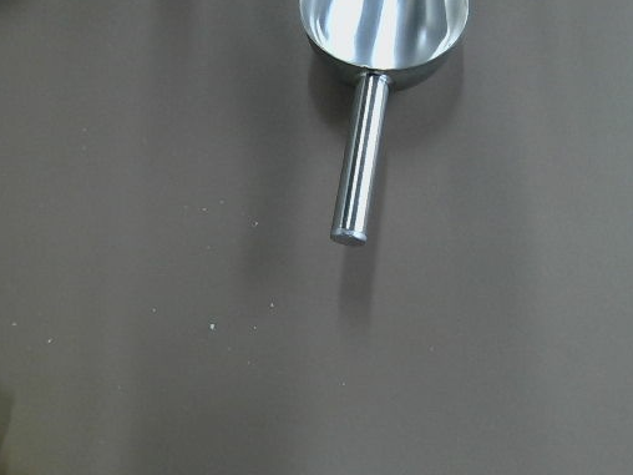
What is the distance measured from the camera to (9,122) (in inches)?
14.57

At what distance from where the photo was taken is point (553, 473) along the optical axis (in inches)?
12.43

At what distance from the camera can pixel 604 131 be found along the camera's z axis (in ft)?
1.12

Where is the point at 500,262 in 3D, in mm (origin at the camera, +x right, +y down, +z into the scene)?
(108, 15, 335)

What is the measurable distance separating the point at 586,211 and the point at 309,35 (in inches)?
7.50

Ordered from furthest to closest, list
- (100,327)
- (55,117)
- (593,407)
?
(55,117) → (100,327) → (593,407)

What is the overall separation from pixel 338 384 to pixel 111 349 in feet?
0.44

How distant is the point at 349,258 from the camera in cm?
34.2

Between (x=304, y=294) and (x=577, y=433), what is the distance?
17.0cm

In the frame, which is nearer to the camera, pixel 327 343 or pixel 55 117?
pixel 327 343

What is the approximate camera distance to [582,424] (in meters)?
0.32

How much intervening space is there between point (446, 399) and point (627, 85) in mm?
219

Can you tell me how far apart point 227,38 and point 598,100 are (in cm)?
23.5

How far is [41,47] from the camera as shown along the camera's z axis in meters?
0.38

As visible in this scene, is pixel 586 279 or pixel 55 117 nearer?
pixel 586 279

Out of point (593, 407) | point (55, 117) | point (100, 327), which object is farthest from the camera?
point (55, 117)

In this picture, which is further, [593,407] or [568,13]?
[568,13]

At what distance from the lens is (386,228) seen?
34.3 centimetres

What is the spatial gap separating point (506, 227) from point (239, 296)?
163mm

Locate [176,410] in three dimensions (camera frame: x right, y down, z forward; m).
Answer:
(-0.080, 0.099, 0.335)

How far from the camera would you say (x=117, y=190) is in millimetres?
358

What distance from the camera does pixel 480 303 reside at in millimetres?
332

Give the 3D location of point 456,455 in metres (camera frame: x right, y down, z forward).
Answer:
(0.078, 0.121, 0.321)
